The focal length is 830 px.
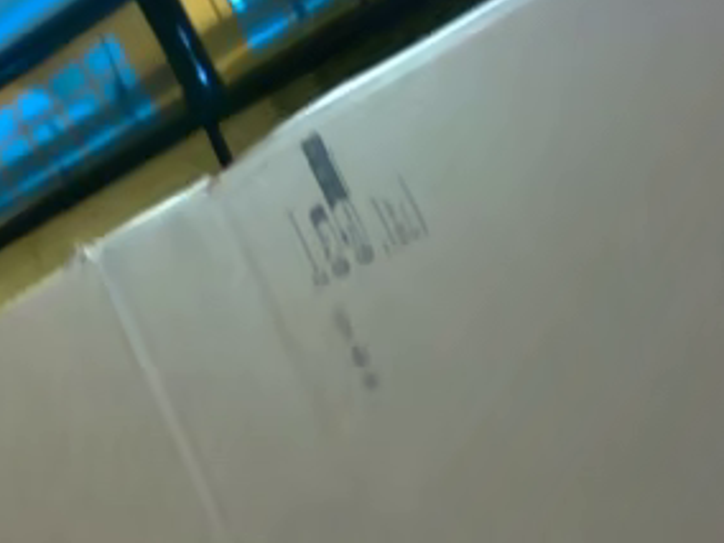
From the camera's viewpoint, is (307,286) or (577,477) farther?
(307,286)

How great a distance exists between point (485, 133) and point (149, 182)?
2.282 meters

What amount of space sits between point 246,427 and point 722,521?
0.384 m

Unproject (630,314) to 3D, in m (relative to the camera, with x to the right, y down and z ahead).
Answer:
(0.205, 0.035, 0.668)

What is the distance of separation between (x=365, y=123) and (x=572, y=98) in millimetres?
169

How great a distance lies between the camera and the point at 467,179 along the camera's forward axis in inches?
27.90

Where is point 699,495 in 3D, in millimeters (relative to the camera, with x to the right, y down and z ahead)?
(250, 169, 641)

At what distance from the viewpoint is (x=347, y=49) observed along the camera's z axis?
2.768 metres

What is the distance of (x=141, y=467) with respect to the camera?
0.749m

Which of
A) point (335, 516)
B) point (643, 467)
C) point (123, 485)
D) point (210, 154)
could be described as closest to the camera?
point (643, 467)

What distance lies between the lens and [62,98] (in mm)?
2834

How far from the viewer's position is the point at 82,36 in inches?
111.37

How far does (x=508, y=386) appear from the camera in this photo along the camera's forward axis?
2.239 feet

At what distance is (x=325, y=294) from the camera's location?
725 millimetres

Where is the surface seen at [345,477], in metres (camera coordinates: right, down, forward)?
(-0.015, 0.177, 0.704)

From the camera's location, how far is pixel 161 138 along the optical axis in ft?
9.156

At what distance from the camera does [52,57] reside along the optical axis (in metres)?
2.844

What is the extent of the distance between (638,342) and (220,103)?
7.650 feet

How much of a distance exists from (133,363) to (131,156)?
217.3 cm

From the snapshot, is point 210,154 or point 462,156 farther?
point 210,154

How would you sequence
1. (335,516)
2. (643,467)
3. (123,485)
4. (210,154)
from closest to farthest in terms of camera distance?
1. (643,467)
2. (335,516)
3. (123,485)
4. (210,154)

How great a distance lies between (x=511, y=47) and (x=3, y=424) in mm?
592

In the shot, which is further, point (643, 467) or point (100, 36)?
point (100, 36)
